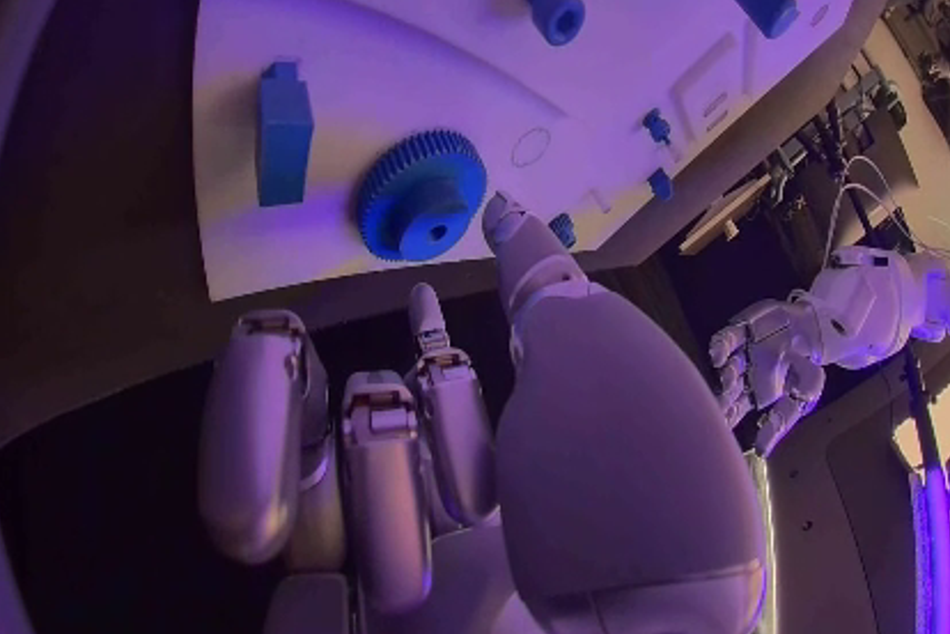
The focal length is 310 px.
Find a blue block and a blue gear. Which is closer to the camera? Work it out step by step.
Blue block: pixel (283, 138), depth ≈ 5.3 cm
Blue gear: pixel (421, 196), depth ≈ 11.3 cm
Comparison: 5.3 < 11.3
Closer: blue block
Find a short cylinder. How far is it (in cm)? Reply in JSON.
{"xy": [556, 10], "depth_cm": 6.5}
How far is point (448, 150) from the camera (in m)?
0.11
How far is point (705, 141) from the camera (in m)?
0.26
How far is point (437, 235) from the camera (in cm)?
13.2
